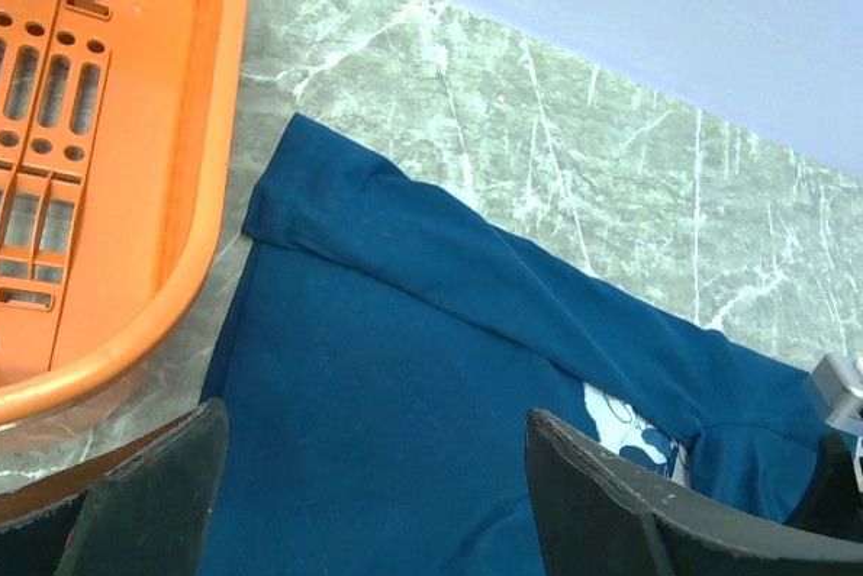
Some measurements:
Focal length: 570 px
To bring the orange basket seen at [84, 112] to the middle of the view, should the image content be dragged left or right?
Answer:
right
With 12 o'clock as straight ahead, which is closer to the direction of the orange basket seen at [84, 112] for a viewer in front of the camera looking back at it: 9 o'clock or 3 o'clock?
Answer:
3 o'clock
